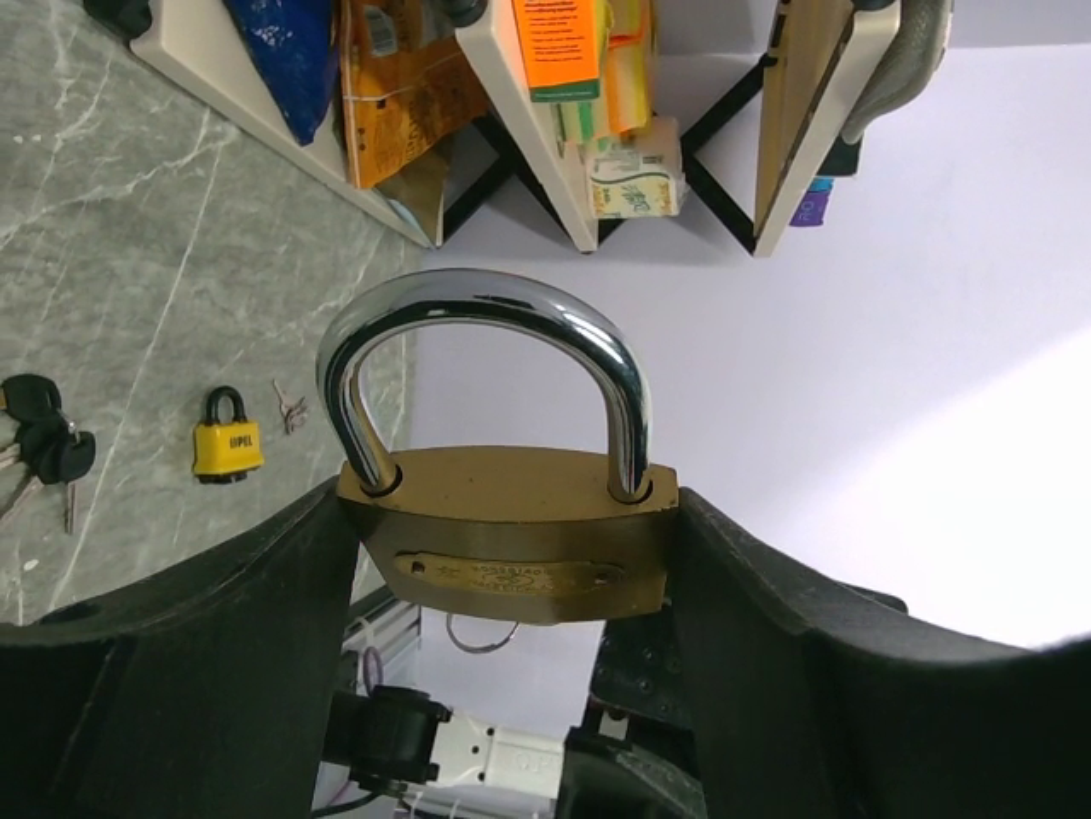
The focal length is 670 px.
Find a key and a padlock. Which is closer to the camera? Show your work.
Key: at (28, 396), depth ≈ 34.9 cm
Padlock: at (502, 533), depth ≈ 12.9 cm
Depths: 12.9 < 34.9
Closer to the camera: padlock
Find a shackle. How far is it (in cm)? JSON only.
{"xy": [532, 307], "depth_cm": 9.7}
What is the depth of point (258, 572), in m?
0.09
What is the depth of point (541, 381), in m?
0.86
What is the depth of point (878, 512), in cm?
78.1
